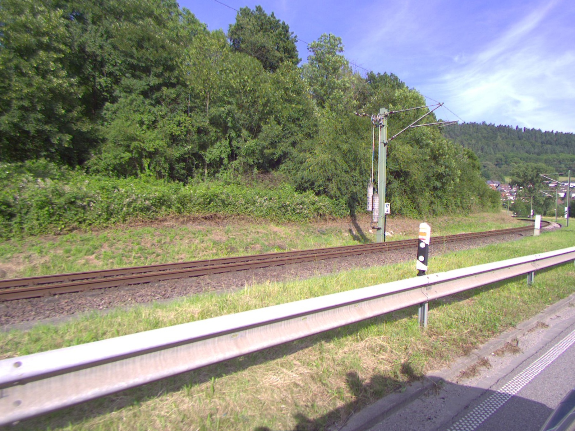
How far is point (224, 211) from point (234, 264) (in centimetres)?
1137

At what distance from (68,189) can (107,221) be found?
2154 millimetres

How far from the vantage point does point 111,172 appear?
97.4 ft

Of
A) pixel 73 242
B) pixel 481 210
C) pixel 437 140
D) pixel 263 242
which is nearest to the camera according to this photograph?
pixel 73 242

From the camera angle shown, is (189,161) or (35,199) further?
(189,161)

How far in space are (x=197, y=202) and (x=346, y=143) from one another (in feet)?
54.9

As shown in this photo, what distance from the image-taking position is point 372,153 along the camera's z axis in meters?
32.8

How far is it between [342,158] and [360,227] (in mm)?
6677

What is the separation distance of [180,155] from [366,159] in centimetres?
1658

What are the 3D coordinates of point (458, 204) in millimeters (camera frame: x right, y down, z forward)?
(23519, -1501, 48434)

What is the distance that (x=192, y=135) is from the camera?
110 feet

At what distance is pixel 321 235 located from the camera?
72.7 feet

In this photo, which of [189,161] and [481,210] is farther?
[481,210]

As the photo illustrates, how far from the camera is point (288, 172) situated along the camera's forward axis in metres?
31.2

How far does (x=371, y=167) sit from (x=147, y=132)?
1863 centimetres

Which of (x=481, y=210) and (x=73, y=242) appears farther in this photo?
(x=481, y=210)

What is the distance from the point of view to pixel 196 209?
1879cm

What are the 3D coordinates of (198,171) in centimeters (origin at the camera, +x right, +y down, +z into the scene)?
(-890, -429, 3594)

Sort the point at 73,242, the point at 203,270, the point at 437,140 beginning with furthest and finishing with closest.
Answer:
1. the point at 437,140
2. the point at 73,242
3. the point at 203,270

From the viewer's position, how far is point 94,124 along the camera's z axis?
95.3ft

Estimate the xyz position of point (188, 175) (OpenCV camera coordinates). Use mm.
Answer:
(-9755, -3833, 35588)

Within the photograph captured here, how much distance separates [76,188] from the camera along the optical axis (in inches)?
637

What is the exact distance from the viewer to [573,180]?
4788 centimetres
